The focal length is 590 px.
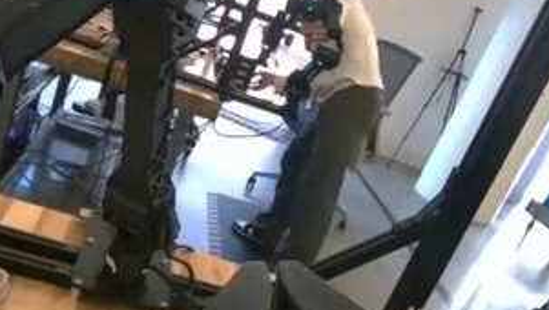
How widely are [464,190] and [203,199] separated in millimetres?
2498

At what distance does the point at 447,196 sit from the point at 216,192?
8.580ft

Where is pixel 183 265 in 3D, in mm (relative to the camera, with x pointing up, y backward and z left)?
(-155, -813, 128)

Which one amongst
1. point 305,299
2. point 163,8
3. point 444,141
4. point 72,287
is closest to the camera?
point 305,299

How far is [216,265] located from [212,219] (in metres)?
2.084

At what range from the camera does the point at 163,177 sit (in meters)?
0.677

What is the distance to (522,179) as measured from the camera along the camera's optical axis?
4.477m

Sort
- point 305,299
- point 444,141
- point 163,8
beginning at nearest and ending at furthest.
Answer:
point 305,299
point 163,8
point 444,141

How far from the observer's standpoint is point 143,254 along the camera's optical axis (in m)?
0.707

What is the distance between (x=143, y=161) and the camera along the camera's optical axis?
0.645 m

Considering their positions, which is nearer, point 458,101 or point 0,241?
point 0,241

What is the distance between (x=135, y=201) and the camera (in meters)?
0.676

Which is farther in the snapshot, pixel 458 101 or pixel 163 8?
pixel 458 101

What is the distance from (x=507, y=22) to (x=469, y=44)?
0.282 m

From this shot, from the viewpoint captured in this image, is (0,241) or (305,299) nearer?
(305,299)

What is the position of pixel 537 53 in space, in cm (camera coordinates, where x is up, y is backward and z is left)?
(10.9, -67.5, -28.3)

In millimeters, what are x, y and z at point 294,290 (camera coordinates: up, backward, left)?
(-21, -91, -3)

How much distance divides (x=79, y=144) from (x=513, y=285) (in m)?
2.671

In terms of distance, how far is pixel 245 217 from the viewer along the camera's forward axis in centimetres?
312.2

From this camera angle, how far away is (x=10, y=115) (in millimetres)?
1936

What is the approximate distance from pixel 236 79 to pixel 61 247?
140.1 cm

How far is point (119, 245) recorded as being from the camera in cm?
71.1

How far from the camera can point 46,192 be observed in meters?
2.280
